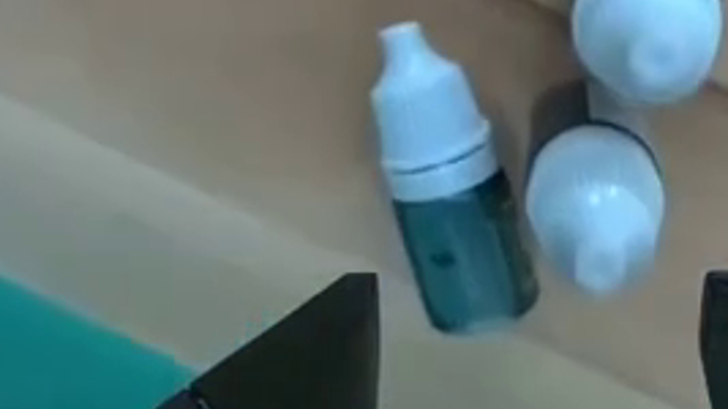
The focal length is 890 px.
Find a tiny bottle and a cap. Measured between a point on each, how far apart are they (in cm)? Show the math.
Tiny bottle: pixel (598, 200), depth ≈ 10.6 cm
Cap: pixel (434, 132), depth ≈ 13.0 cm
Gap in the image plane ≈ 2.3 cm
Depth gap = 13.0 - 10.6 = 2.4 cm
Distance = √(gap in the image plane² + depth gap²) = √(2.3² + 2.4²) = 3.3 cm
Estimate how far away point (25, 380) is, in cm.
16.3
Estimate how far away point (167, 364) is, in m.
0.167
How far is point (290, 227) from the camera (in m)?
0.155
